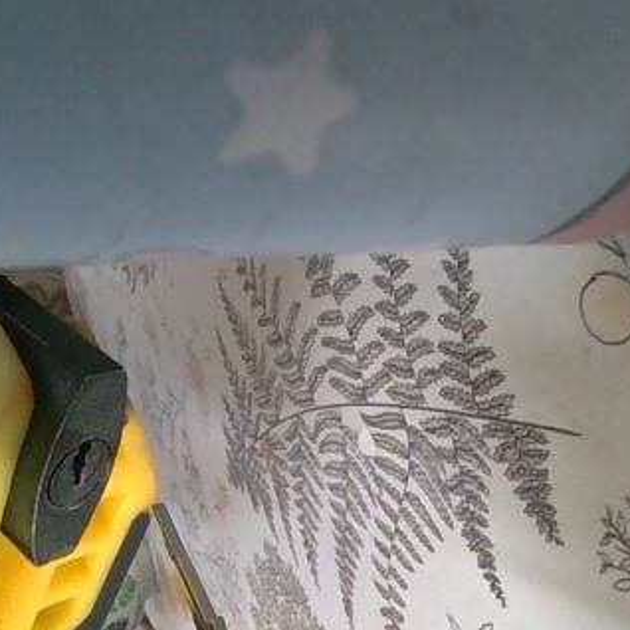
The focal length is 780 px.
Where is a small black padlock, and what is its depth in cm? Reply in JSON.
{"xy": [66, 442], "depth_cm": 10.0}
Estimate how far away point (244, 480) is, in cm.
23.0
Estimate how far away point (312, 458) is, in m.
0.173
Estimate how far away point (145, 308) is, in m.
0.307
